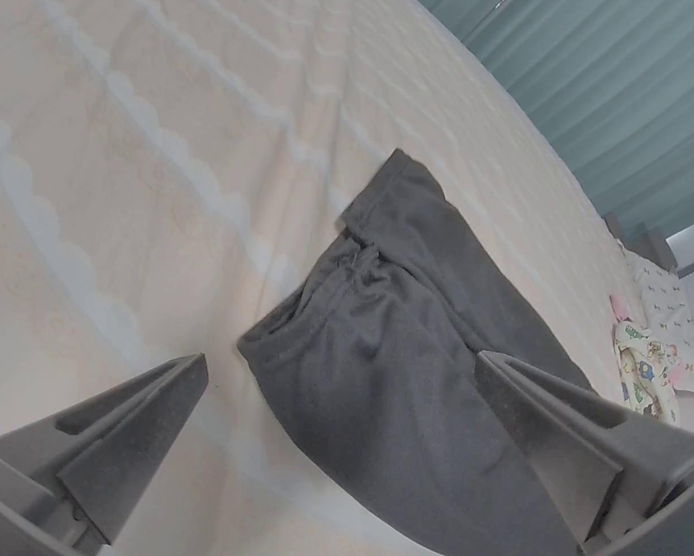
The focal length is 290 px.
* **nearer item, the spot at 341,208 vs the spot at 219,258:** the spot at 219,258
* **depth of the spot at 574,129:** 115.8cm
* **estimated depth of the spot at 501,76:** 114.1cm
